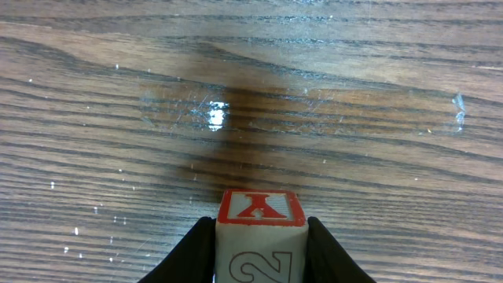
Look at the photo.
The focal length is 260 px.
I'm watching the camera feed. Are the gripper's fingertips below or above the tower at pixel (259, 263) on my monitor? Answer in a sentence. The gripper's fingertips appear above the tower at pixel (259, 263) in the image.
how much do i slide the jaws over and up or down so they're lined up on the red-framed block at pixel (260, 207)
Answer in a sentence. You'd go 0.4 cm to the right and 1.3 cm up.
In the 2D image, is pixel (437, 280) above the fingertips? No.
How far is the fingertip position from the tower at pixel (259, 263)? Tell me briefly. Estimated at 1.8 cm.
